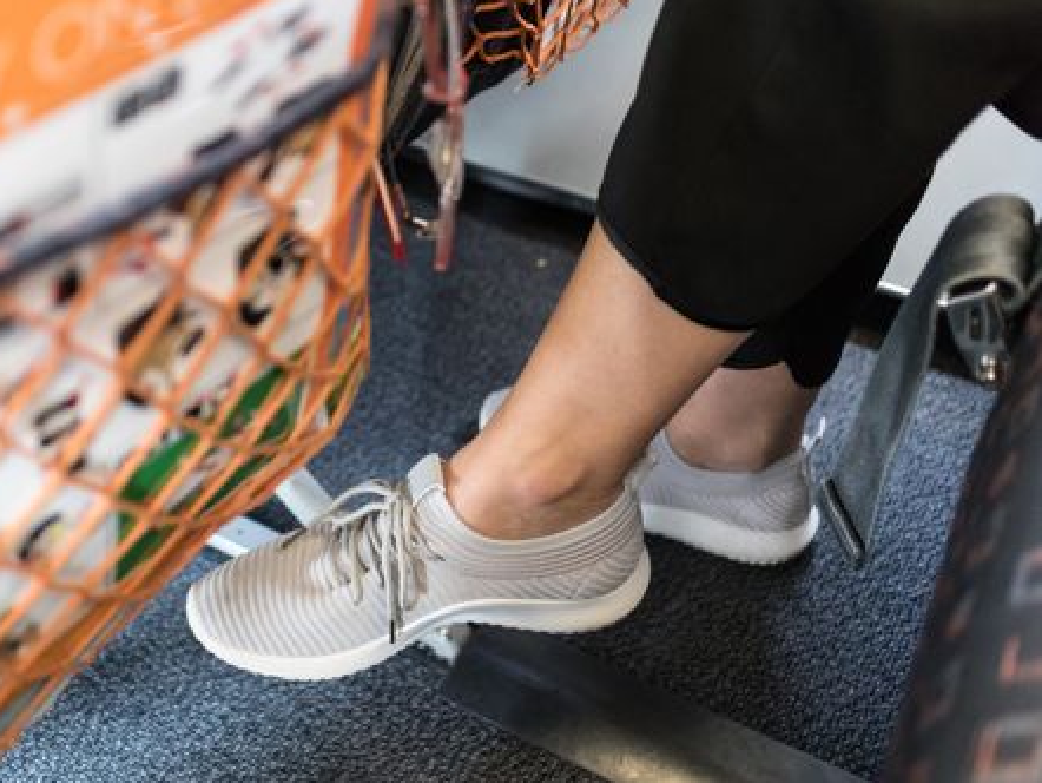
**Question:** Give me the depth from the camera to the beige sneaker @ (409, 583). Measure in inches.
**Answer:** 41.2 in

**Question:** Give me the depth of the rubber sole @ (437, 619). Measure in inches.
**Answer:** 41.6 in

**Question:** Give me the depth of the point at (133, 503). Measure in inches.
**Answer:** 28.8 in

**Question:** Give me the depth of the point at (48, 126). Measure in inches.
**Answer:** 25.1 in

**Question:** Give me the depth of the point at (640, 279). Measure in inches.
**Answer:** 36.8 in

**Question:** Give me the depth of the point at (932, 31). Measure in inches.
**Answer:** 32.1 in

